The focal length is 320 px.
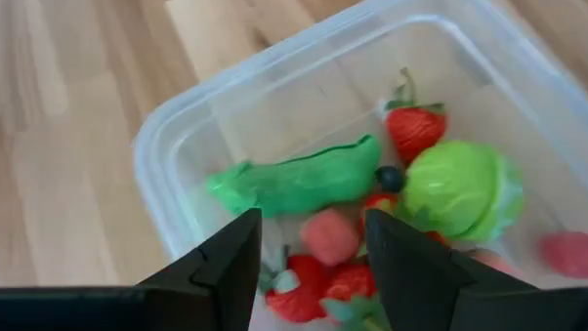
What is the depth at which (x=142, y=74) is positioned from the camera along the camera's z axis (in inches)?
8.71

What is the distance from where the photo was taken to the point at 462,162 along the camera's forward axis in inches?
5.62

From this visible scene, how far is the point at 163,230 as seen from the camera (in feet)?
0.61

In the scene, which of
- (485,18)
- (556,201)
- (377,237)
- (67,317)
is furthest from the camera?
(485,18)

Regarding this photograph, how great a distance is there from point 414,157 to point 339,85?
0.245ft

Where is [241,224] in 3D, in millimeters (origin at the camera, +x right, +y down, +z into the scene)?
(-15, 16, 88)

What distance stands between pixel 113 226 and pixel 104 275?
29 mm

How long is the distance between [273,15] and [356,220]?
0.534ft

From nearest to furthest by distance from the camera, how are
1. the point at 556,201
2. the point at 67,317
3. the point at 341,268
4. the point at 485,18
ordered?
the point at 67,317
the point at 341,268
the point at 556,201
the point at 485,18

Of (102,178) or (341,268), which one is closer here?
(341,268)

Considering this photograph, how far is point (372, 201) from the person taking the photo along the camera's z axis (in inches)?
6.17

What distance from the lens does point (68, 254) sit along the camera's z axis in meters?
0.18

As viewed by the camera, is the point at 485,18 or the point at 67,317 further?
the point at 485,18

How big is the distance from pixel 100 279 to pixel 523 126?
0.892 ft

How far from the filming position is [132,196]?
19.4 cm

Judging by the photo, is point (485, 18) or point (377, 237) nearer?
point (377, 237)

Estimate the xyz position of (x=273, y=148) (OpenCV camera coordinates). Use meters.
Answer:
(-0.013, -0.010, 0.199)

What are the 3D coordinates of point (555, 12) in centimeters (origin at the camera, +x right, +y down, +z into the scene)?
(18.2, -10.7, 22.2)

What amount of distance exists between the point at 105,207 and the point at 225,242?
15.4 cm

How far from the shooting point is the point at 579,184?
18.5 centimetres

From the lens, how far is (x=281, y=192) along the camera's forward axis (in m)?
0.16

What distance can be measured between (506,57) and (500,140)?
2.43 inches

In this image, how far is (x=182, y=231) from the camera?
0.19 metres
